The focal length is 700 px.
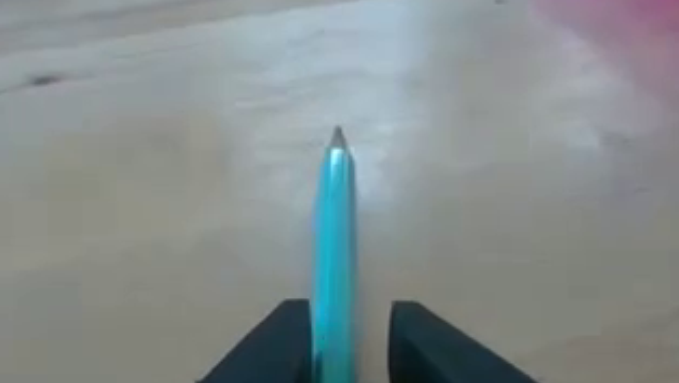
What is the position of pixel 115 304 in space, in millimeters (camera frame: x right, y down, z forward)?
(-43, 22, 131)

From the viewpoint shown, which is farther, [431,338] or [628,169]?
[628,169]

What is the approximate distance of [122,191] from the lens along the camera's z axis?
0.158 meters

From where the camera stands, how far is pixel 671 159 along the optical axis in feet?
0.544

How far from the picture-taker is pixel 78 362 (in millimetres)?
121

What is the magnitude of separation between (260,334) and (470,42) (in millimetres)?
143

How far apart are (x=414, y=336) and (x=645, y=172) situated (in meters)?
0.096

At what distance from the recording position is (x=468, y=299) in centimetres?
13.3

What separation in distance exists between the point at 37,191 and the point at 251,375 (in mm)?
102

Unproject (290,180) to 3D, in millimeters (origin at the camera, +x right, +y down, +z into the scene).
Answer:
(-11, -2, 160)

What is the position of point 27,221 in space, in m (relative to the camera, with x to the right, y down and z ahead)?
(-0.069, 0.007, 0.150)

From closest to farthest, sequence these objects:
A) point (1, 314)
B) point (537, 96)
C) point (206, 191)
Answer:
point (1, 314) → point (206, 191) → point (537, 96)

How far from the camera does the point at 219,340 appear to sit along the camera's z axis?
124 mm

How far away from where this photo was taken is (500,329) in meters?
0.127

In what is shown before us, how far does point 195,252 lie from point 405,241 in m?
0.043

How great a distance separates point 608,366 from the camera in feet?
0.396

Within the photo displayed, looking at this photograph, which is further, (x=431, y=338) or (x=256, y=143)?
(x=256, y=143)

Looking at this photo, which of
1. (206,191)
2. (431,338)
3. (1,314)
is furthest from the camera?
(206,191)

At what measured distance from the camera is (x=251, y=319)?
0.128m

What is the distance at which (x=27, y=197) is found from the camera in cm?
15.5

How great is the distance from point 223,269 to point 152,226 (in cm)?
2.1

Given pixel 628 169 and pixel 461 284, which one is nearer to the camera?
pixel 461 284

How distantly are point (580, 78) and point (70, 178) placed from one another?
0.442 ft
